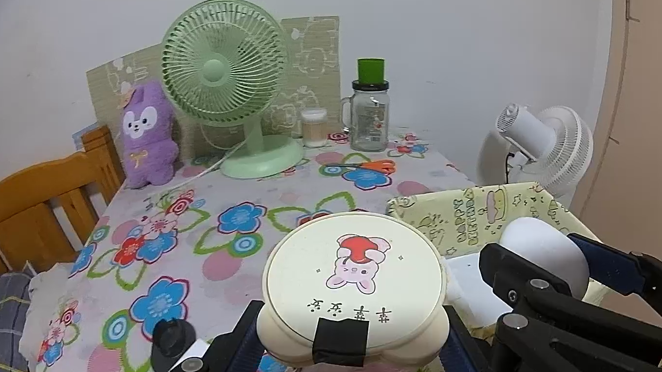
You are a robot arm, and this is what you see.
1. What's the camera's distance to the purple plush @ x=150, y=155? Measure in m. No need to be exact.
It's 0.49 meters away.
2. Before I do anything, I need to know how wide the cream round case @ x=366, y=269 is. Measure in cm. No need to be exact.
Probably around 7 centimeters.
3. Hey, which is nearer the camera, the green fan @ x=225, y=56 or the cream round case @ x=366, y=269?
The cream round case is in front.
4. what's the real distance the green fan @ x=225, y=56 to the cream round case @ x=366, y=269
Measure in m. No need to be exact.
About 0.40 meters, straight-line.
